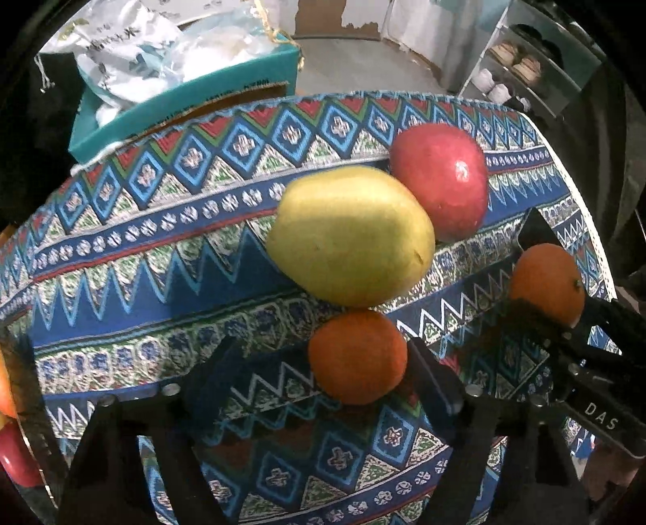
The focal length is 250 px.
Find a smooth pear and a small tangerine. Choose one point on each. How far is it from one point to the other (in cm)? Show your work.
Smooth pear: pixel (349, 236), depth ≈ 9.0 cm
Small tangerine: pixel (357, 358), depth ≈ 9.4 cm
Difference in the image plane ≈ 4.8 cm
Depth difference = 9.4 - 9.0 = 0.4 cm
Distance = √(difference in the image plane² + depth difference²) = √(4.8² + 0.4²) = 4.8 cm
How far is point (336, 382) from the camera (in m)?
0.095
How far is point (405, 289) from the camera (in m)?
0.104
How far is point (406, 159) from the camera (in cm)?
11.8
